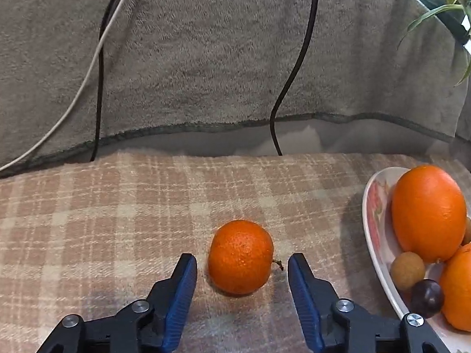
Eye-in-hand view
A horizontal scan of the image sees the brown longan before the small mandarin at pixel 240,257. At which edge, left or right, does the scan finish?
Left
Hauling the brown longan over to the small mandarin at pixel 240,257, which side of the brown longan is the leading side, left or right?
Left
